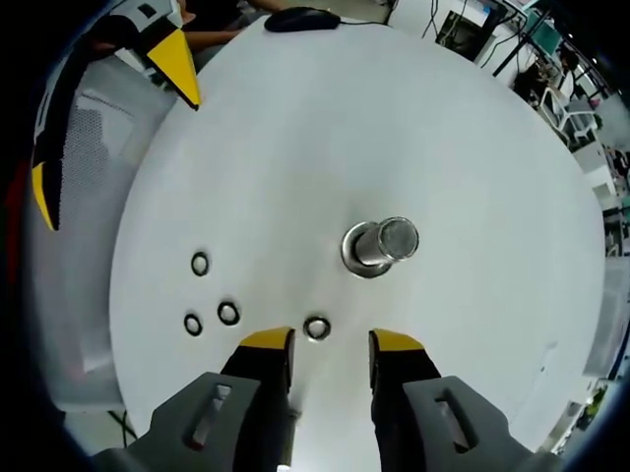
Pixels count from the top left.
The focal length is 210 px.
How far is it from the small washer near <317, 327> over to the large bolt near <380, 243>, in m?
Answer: 0.086 meters
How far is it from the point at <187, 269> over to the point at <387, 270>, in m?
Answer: 0.149 meters
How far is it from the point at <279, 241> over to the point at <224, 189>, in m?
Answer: 0.062 meters
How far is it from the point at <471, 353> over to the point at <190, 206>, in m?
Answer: 0.277 meters
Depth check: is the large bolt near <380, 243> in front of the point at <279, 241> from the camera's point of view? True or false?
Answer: True
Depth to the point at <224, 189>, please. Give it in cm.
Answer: 14.8 centimeters
